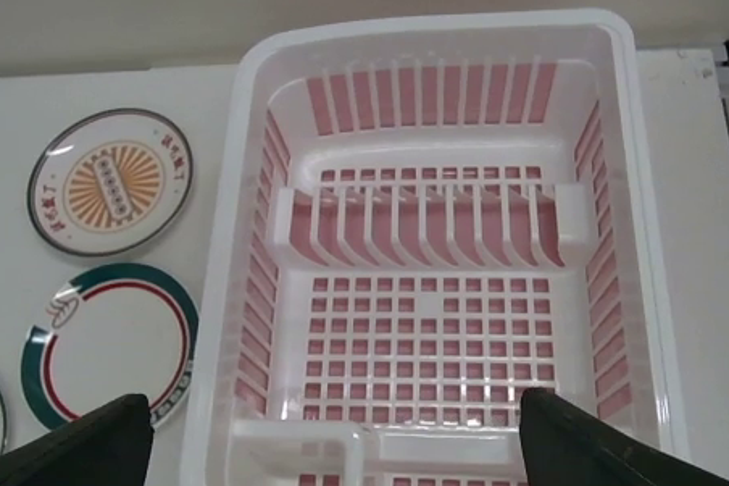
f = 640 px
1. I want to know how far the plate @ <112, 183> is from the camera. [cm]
66.7
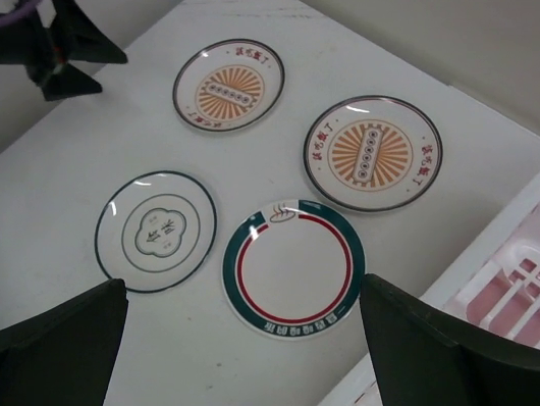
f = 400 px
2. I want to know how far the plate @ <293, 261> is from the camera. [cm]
50.9
